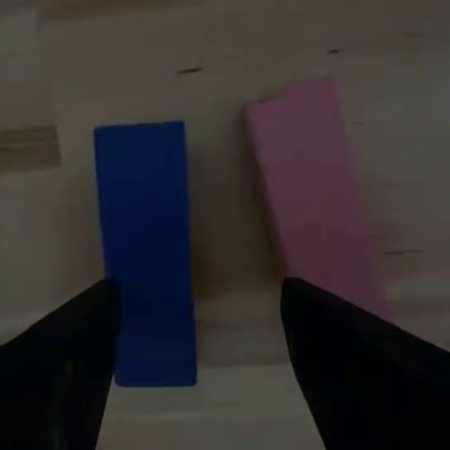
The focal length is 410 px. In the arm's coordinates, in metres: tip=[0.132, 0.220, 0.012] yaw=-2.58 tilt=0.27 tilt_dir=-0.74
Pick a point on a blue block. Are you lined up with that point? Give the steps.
Blue block: pixel (143, 281)
Going straight down, the gripper lands at: (203, 281)
Gap right in the image ≈ -0.017 m
Gap up in the image ≈ 0.003 m
Image right, in the arm's axes = (cos(yaw), sin(yaw)) = (cos(-2.58), sin(-2.58)) = (-0.846, -0.533)
Image up, in the arm's axes = (-sin(yaw), cos(yaw)) = (0.533, -0.846)
Move = gap right · image right + gap up · image up = -0.017 · (-0.846, -0.533) + 0.003 · (0.533, -0.846) = (0.016, 0.007) m
Target = tip + move = (0.132, 0.220) + (0.016, 0.007) = (0.148, 0.227) m
Length of the move = √(0.016² + 0.007²) = 0.017 m
Lined up (within 0.02 m)? 0.017 < 0.02, so yes
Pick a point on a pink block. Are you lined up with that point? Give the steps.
Pink block: pixel (313, 194)
Going straight down, the gripper lands at: (203, 281)
Gap right in the image ≈ 0.031 m
Gap up in the image ≈ 0.028 m
Image right, in the arm's axes = (cos(yaw), sin(yaw)) = (cos(-2.58), sin(-2.58)) = (-0.846, -0.533)
Image up, in the arm's axes = (-sin(yaw), cos(yaw)) = (0.533, -0.846)
Move = gap right · image right + gap up · image up = 0.031 · (-0.846, -0.533) + 0.028 · (0.533, -0.846) = (-0.011, -0.040) m
Target = tip + move = (0.132, 0.220) + (-0.011, -0.040) = (0.121, 0.180) m
Length of the move = √((-0.011)² + (-0.040)²) = 0.041 m
Lined up (within 0.02 m)? 0.041 ≥ 0.02, so no
